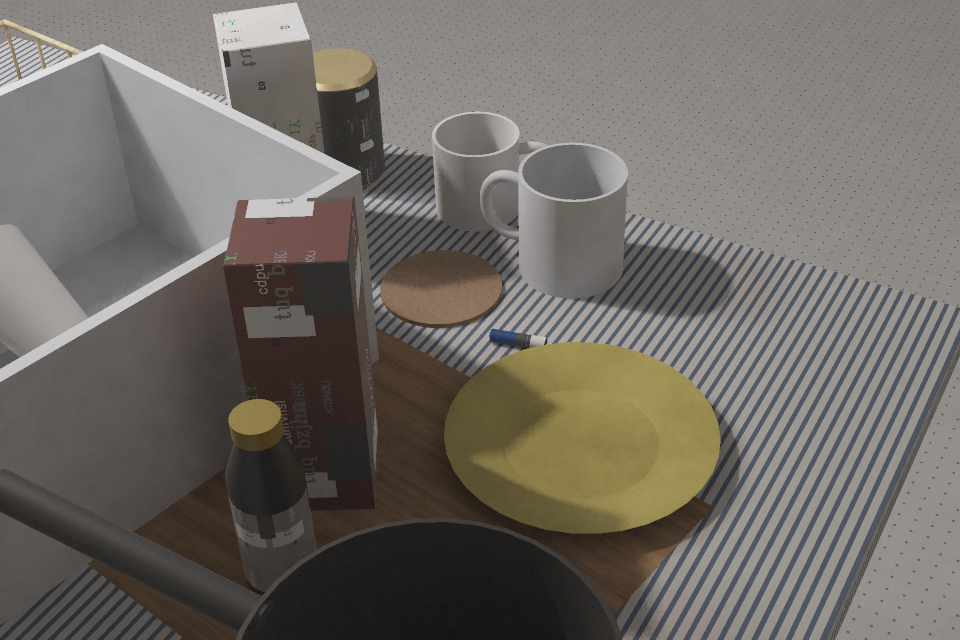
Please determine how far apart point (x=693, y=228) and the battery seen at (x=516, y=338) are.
roughly 174.3cm
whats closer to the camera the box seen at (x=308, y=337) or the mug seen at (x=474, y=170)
the box
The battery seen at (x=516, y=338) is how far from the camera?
roughly 102.1cm
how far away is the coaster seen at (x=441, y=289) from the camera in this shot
roughly 108.0cm
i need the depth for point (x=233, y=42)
roughly 101.2cm
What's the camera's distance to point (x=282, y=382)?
roughly 82.4cm
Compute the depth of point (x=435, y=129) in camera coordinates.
roughly 113.8cm
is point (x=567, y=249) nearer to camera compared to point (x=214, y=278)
no
